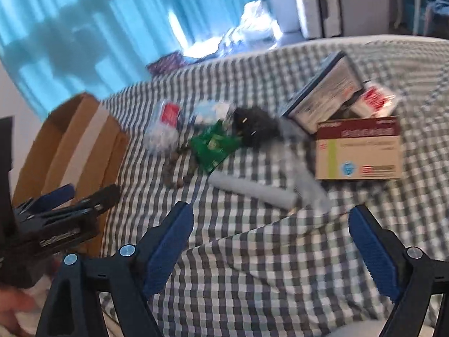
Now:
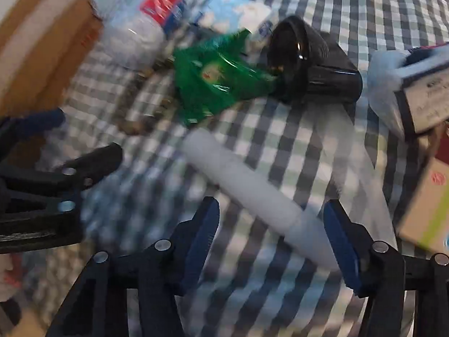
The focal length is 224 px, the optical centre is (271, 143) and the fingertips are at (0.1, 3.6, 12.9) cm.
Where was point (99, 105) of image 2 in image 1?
[148, 181]
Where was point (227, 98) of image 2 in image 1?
[223, 154]
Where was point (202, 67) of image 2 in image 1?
[207, 143]
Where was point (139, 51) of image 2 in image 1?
[166, 145]
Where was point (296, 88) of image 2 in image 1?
[250, 138]
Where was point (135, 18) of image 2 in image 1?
[161, 127]
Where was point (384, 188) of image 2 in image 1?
[307, 164]
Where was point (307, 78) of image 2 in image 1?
[252, 132]
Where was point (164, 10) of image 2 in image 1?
[173, 118]
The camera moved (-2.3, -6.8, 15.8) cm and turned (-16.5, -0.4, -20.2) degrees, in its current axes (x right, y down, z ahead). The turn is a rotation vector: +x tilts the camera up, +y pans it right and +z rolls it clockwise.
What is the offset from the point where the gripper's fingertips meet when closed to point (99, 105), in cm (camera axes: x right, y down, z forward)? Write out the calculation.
In image 1: (148, 181)
Lens distortion: too large to triangulate
Depth by eye ≈ 17.5 cm
Right of the camera ≈ -17.4 cm
Down from the camera ≈ -3.9 cm
From the fingertips = (right, down, depth) - fingertips = (-17.4, -3.9, 17.5) - (0.1, 3.6, 12.9) = (-17.5, -7.5, 4.6) cm
Would the fingertips close on that exact spot? no
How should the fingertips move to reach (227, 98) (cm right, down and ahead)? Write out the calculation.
In image 1: (223, 154)
Lens distortion: small
Corrected for the turn = (223, 154) rotated by (16.5, 0.4, 20.2) degrees = (234, 72)
Shift in y = 72 - 98 = -26 px
Pixels from centre = 72 - 143 = -71 px
Depth = (focal length × move down - pixels from centre × move ahead) / shift = (224 × (-6.8) - (-71) × 15.8) / (-26) = (-1523.2 - (-1121.8)) / (-26) = -401.4 / (-26) = 15.4 cm
Right of the camera ≈ -3.2 cm
Down from the camera ≈ -3.2 cm
From the fingertips = (right, down, depth) - fingertips = (-3.2, -3.2, 15.4) - (0.1, 3.6, 12.9) = (-3.3, -6.8, 2.5) cm
Would the fingertips close on that exact spot? no
